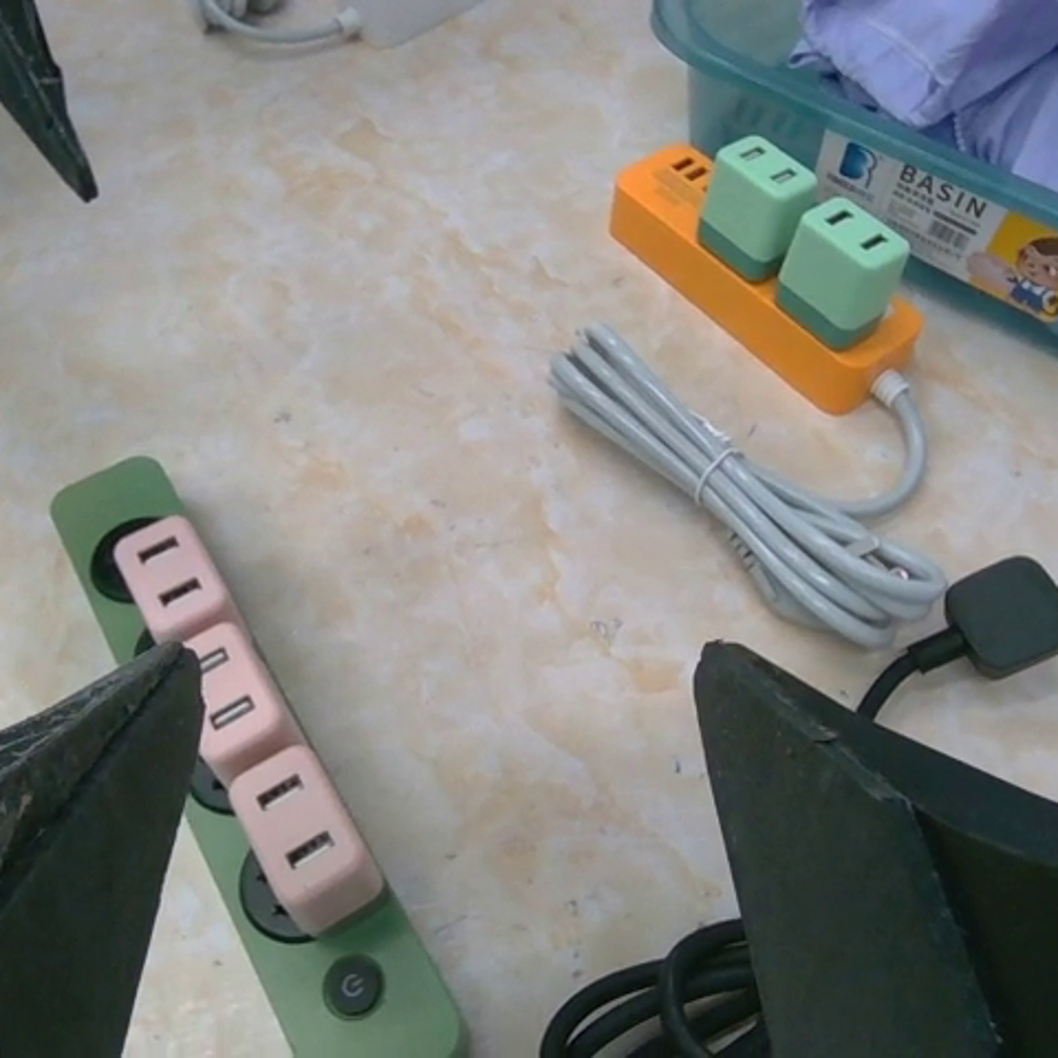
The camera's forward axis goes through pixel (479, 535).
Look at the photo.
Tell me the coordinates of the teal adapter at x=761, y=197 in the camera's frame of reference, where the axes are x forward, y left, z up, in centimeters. [38.7, -11.5, 13.8]
